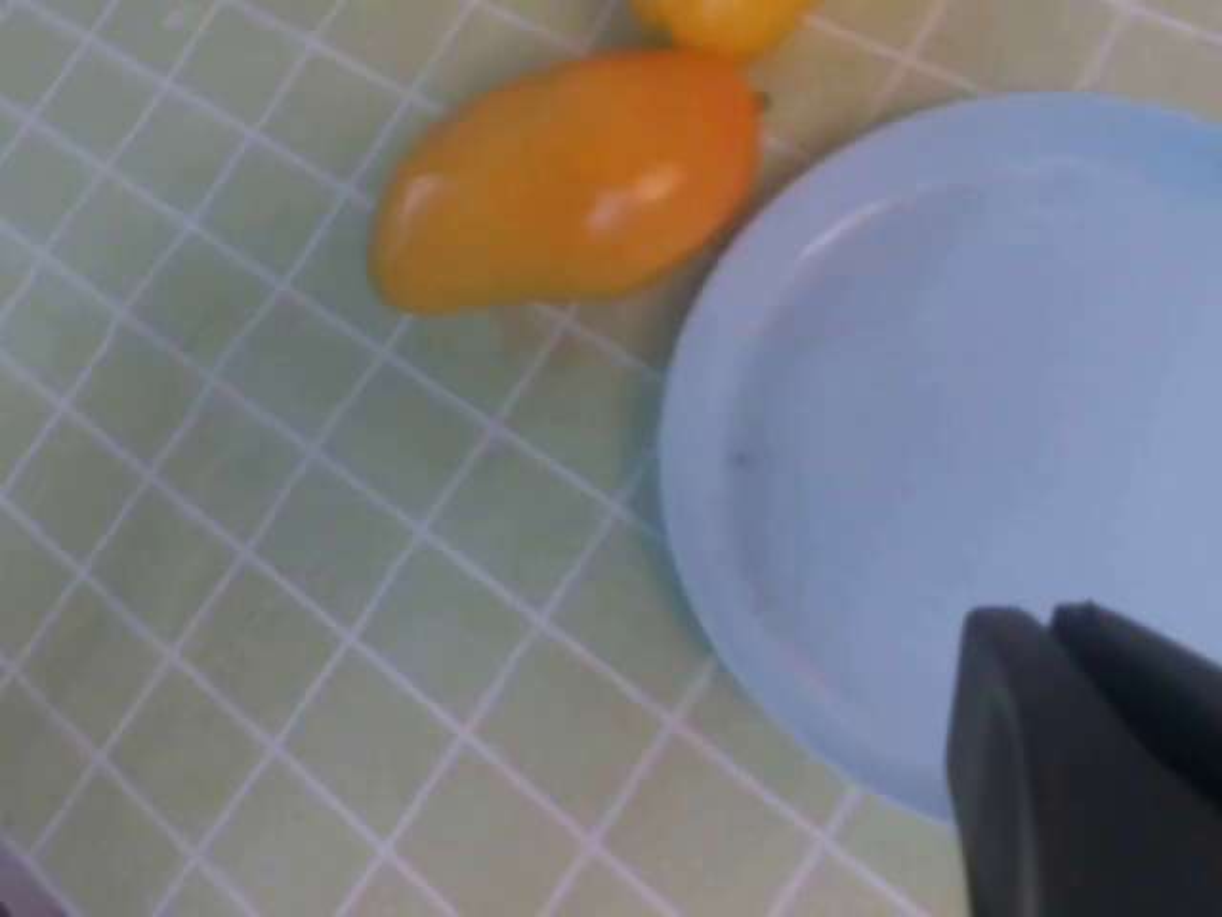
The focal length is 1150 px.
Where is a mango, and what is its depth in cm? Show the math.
Location: (566, 176)
Endpoints: (382, 193), (757, 162)
Apparent size = sqrt((757 - 382)^2 + (193 - 162)^2) = 376 px
Physical size ≈ 10.9 cm
Depth = focal length * physical size / apparent size = 1150 * 10.9 / 376 = 33.3 cm
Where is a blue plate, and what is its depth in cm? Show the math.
Location: (764, 574)
Endpoints: (940, 107), (940, 820)
Apparent size = 820 - 107 = 713 px
Physical size ≈ 19.5 cm
Depth = focal length * physical size / apparent size = 1150 * 19.5 / 713 = 31.5 cm
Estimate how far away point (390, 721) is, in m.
0.35
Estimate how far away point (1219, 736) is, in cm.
9.0
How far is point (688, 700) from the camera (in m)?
0.33
